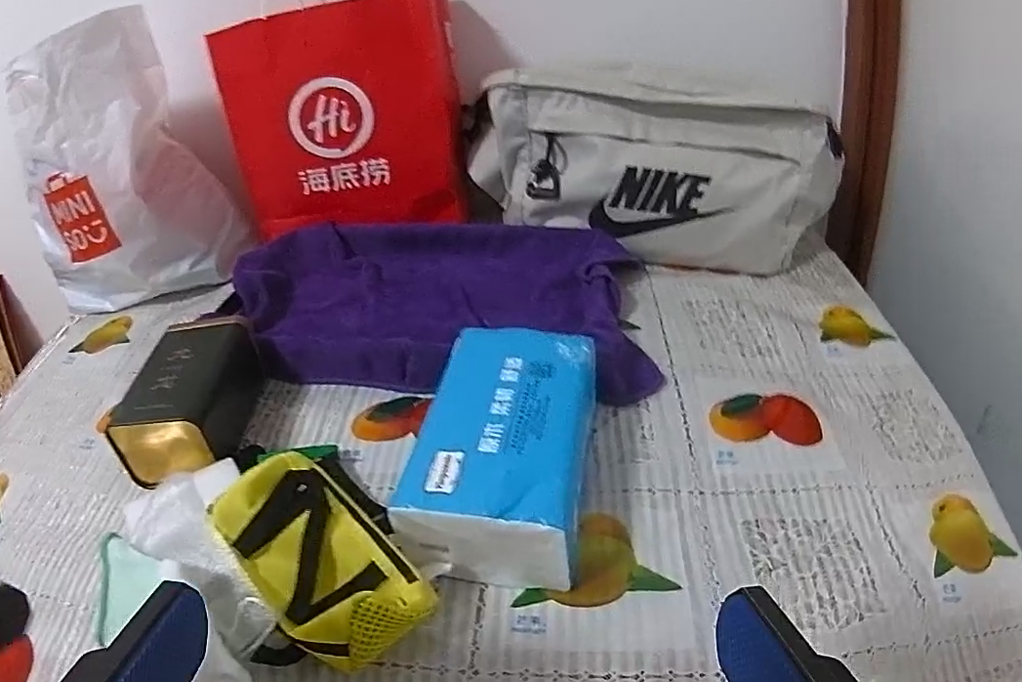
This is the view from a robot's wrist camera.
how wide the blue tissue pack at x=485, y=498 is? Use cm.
8.8 centimetres
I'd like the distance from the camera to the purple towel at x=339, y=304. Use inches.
21.5 inches
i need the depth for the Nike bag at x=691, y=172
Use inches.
19.3 inches
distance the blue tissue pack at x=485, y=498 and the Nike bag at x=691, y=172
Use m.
0.387 metres
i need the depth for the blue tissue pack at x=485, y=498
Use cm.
28.4 centimetres
